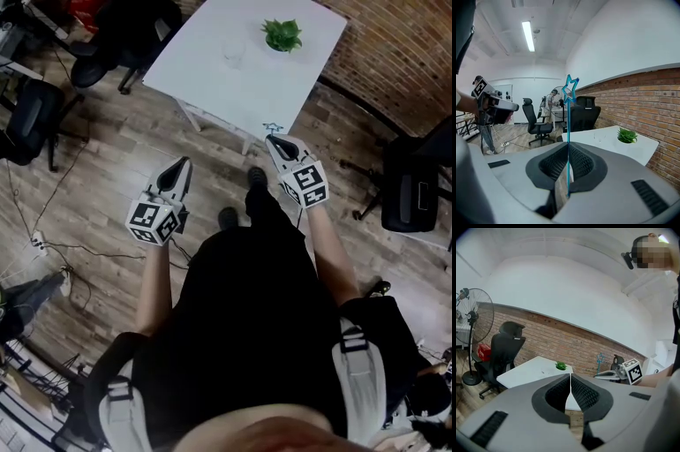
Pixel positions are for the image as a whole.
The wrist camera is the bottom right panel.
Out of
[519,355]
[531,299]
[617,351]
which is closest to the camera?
[531,299]

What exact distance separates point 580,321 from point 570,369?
0.77 metres

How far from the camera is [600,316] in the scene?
1.08m

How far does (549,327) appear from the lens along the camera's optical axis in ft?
3.65

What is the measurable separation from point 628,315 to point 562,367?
178.3 centimetres

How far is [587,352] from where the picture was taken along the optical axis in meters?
1.18

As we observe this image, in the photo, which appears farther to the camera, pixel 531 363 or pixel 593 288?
pixel 593 288

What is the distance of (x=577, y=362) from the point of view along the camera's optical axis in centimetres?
115.4

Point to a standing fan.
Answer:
[474, 322]

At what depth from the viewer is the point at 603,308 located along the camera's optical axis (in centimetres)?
108.7

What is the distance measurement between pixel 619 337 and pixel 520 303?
194.1 cm

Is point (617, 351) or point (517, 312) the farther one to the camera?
point (617, 351)

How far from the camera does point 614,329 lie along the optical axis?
1109 millimetres

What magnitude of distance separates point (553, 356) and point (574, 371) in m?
0.48

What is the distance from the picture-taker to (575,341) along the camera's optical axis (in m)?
1.16

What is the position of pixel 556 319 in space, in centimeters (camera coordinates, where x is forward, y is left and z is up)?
(112.9, 20.5, 35.9)

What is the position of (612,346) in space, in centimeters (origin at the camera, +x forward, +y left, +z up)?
(125.0, -96.0, -14.4)

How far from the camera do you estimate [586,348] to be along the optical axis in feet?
3.87
